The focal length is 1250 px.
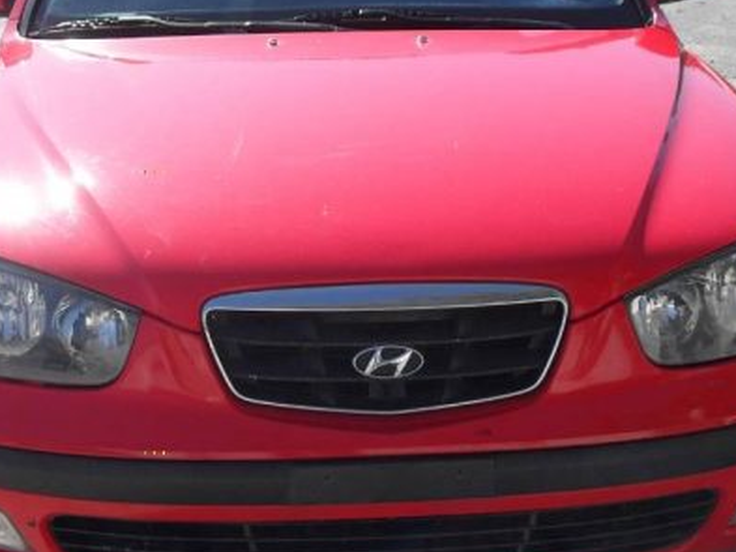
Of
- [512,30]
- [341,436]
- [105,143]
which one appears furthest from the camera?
[512,30]

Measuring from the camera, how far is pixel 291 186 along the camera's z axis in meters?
2.22

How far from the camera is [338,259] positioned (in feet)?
6.66

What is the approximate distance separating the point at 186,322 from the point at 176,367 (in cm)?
7

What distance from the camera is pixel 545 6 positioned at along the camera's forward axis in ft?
10.3

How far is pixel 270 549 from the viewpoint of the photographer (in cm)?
208

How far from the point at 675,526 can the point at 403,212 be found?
2.36 ft

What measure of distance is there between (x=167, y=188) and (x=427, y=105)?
0.61 m

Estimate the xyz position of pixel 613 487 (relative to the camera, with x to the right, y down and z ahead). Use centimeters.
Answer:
(40, 34, 204)

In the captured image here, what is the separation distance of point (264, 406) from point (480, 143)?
704 mm

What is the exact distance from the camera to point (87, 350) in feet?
6.81

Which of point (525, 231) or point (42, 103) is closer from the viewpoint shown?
point (525, 231)

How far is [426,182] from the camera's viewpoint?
2.23 m

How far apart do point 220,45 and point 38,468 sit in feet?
4.12

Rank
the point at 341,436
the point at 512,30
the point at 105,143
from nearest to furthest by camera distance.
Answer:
1. the point at 341,436
2. the point at 105,143
3. the point at 512,30

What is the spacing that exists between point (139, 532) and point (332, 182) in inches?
27.0

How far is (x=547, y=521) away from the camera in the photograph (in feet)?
6.82

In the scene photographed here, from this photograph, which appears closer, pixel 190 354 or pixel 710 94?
pixel 190 354

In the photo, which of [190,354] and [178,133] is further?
[178,133]

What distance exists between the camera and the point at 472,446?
202 centimetres

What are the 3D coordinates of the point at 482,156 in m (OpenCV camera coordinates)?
(0.21, -0.22, 2.33)

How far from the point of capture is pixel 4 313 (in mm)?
2118

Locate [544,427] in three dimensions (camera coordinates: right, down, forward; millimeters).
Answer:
(284, 245, 2026)
